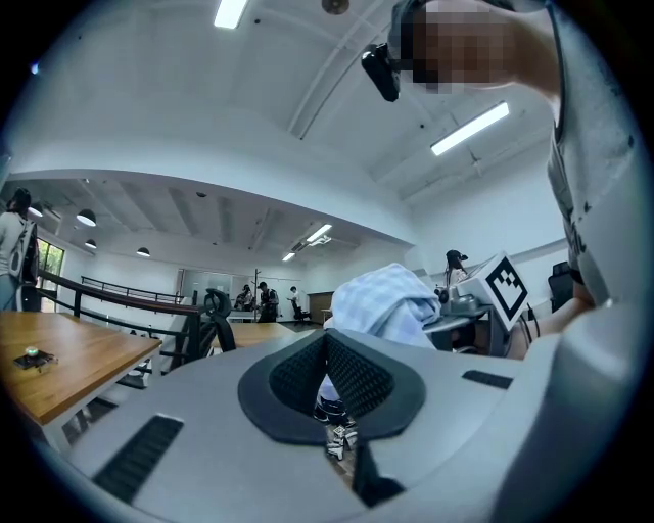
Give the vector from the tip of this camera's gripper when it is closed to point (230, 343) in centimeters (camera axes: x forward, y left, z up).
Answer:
(50.9, 46.5, -36.5)

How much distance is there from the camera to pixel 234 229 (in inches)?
195.00

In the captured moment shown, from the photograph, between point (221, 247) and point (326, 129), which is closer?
point (326, 129)

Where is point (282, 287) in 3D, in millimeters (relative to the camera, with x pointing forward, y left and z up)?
(5862, 1667, -1184)

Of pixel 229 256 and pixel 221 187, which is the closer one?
pixel 221 187

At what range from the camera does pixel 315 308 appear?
5.738m

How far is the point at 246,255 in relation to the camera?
5976mm

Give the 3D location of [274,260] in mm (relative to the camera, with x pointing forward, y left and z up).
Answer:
(5983, 2026, -140)

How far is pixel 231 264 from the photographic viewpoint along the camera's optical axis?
5.621 m

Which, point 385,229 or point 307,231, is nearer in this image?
point 385,229

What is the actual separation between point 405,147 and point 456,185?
4.590ft

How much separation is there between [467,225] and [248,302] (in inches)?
242.08

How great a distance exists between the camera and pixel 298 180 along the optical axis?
5.852ft

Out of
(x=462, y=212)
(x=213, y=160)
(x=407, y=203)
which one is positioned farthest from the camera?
(x=407, y=203)

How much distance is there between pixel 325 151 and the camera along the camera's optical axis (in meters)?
2.179

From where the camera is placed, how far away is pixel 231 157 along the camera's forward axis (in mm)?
1386

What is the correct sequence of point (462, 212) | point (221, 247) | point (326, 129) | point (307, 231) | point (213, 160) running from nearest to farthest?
point (213, 160), point (326, 129), point (462, 212), point (307, 231), point (221, 247)

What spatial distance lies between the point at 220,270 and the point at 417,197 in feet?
22.316

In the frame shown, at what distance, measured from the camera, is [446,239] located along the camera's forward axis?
255.4 centimetres

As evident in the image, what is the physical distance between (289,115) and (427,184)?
2.768 m

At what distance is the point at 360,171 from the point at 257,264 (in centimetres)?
528.6

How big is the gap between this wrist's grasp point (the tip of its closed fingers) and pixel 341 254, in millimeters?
5160

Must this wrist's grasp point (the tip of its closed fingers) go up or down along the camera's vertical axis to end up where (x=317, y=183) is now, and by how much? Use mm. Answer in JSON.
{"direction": "up", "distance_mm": 1043}

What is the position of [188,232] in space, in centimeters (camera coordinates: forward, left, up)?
(459.3, 508.0, 93.7)

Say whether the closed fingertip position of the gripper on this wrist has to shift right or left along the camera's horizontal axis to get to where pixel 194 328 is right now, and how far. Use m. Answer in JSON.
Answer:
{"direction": "left", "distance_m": 1.064}

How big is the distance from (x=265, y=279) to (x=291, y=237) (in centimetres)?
190.5

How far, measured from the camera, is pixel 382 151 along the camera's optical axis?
228.1 cm
